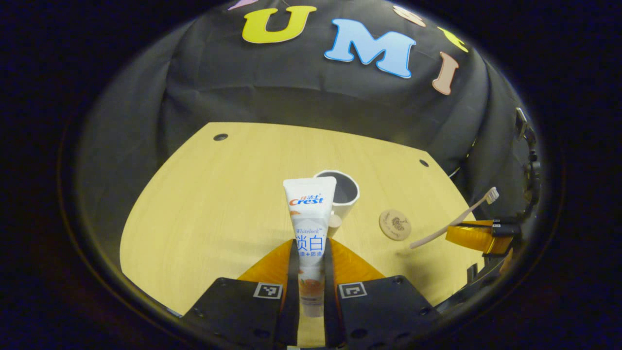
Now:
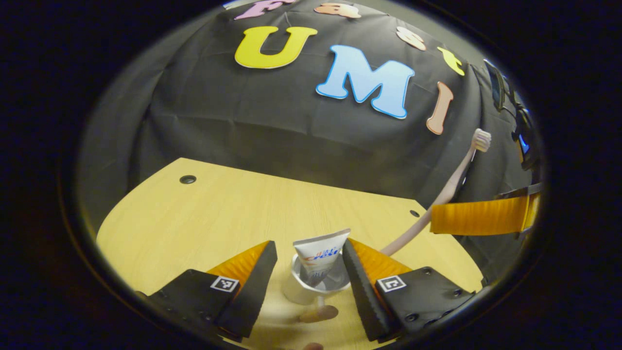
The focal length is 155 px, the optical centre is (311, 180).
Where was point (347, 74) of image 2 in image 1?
[351, 41]
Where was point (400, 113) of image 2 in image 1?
[405, 73]
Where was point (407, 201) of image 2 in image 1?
[418, 151]
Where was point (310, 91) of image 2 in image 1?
[319, 56]
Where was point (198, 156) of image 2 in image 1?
[225, 119]
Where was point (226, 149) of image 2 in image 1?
[250, 111]
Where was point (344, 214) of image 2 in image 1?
[357, 157]
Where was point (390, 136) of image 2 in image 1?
[398, 92]
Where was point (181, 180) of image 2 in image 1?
[215, 138]
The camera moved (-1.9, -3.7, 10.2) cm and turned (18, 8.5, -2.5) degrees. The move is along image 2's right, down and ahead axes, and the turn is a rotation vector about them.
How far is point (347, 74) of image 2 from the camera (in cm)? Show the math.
Same point in image 1: (351, 41)
Lens distortion: too large to triangulate
Estimated depth ≈ 46.3 cm
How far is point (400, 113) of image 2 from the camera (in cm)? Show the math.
Same point in image 1: (405, 73)
Lens distortion: too large to triangulate
Estimated depth ≈ 53.8 cm
